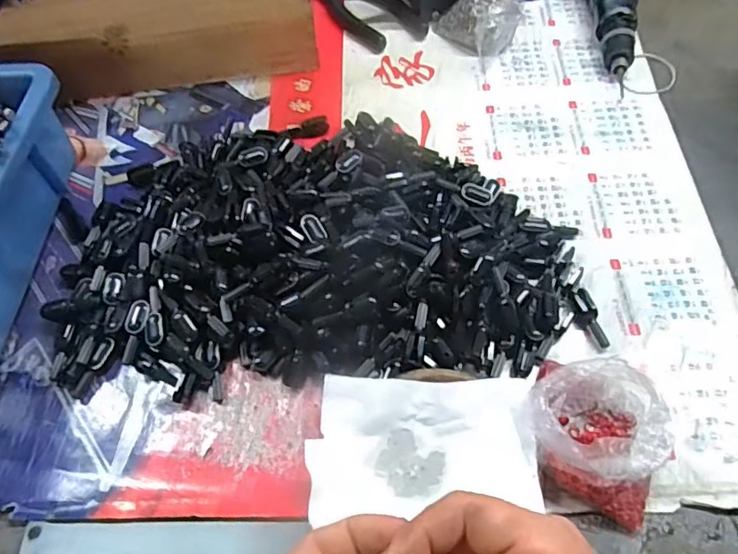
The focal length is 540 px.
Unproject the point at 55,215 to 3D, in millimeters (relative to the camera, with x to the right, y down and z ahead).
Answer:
(-252, -49, 441)

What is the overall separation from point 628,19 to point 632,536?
42.8 cm

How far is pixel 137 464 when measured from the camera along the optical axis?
1.094ft

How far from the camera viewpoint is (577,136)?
460 mm

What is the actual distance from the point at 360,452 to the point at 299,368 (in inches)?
2.78

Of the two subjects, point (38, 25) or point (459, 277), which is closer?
point (459, 277)

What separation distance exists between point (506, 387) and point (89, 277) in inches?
11.74

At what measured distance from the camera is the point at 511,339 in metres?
0.352

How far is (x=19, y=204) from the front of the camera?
0.388m

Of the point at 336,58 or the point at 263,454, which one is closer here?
the point at 263,454

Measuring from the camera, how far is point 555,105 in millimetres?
480

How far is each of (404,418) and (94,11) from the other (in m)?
0.399

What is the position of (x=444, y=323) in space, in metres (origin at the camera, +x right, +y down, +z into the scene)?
(0.050, 0.032, 0.360)

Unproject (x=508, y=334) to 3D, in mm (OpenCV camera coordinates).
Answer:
(91, 38, 352)

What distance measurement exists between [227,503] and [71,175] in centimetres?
31.5

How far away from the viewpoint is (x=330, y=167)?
42.6 centimetres

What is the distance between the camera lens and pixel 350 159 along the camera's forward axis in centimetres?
43.0

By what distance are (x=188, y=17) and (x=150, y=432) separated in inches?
13.34

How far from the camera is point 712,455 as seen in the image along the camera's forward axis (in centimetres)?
31.5

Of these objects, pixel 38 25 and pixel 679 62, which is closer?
pixel 38 25

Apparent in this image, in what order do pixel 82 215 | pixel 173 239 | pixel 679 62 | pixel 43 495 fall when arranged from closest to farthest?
pixel 43 495 → pixel 173 239 → pixel 82 215 → pixel 679 62

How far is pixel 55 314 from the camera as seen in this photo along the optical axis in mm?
379

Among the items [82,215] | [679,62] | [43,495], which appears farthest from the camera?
[679,62]
